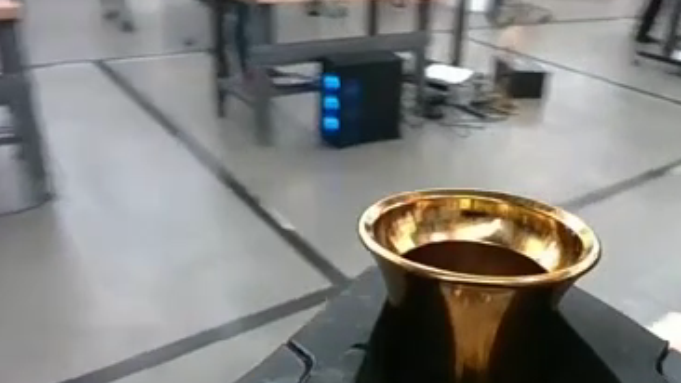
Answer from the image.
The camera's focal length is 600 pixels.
Can you tell how far the gold candlestick at (477, 302) is from the camera, in metres?
0.08m
distance from camera to the spot at pixel (562, 39), in metres?
5.76m
how far is it the spot at pixel (345, 186) to the spot at pixel (471, 311)
[metres]
3.13m
From the camera's point of view, is the spot at pixel (471, 311) or the spot at pixel (289, 123) farther away?
The spot at pixel (289, 123)
